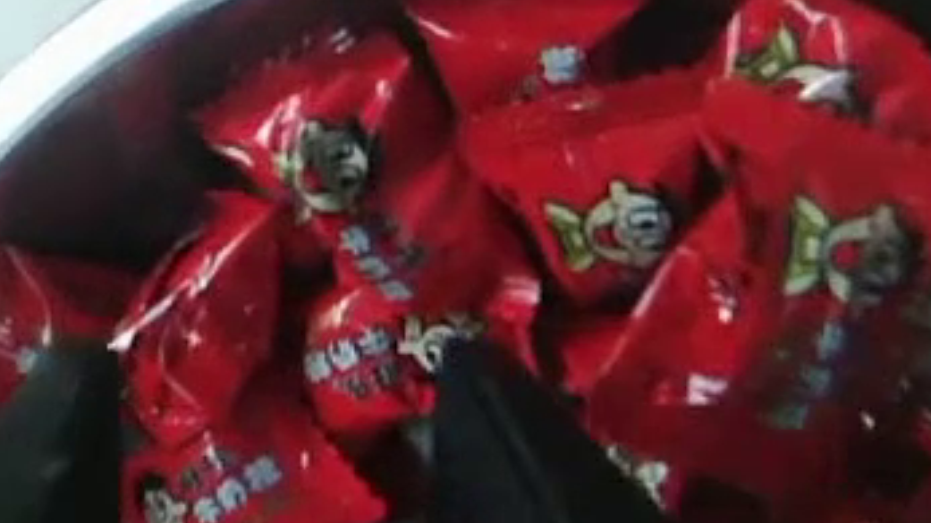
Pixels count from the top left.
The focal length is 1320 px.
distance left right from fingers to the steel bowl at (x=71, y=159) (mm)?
left by 27 millimeters
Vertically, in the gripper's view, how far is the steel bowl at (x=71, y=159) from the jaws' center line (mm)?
up by 1 millimeter
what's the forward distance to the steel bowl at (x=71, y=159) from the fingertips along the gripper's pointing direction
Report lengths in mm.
roughly 59 millimeters
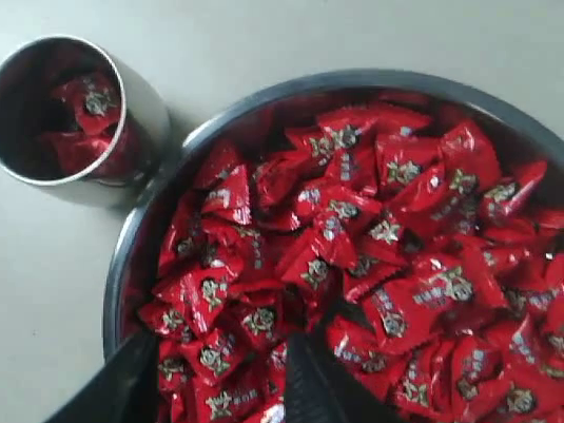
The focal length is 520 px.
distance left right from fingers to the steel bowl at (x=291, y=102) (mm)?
right by 33 millimeters
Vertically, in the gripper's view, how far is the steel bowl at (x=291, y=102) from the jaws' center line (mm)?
up by 43 millimeters
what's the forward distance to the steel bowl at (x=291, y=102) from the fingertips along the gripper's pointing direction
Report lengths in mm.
roughly 148 millimeters
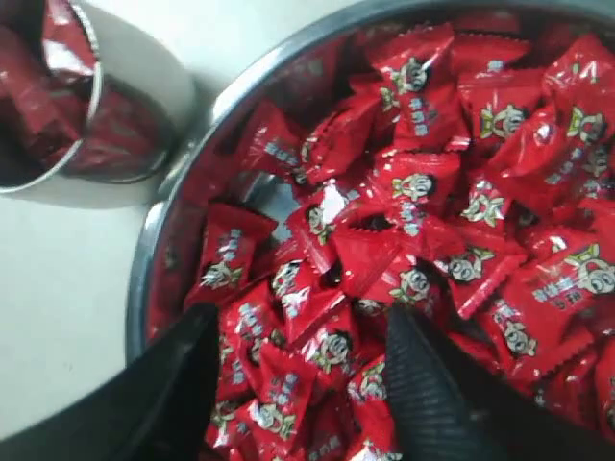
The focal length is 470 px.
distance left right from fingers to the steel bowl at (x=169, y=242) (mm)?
left by 51 millimeters
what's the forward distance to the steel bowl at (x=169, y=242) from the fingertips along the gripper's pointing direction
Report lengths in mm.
roughly 66 millimeters
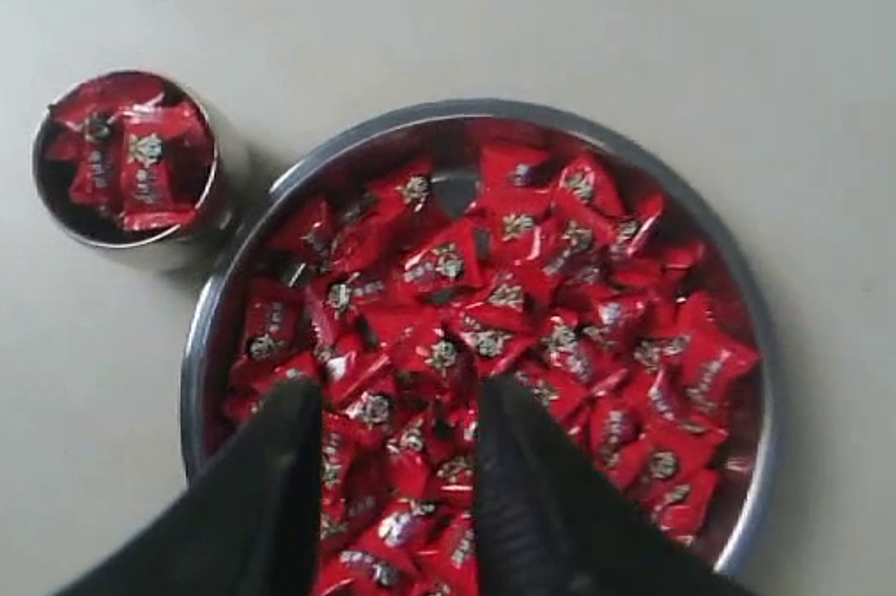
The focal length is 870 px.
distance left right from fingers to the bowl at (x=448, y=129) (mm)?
right by 22 millimeters
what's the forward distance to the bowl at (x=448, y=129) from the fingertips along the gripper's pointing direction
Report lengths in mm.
roughly 247 millimeters
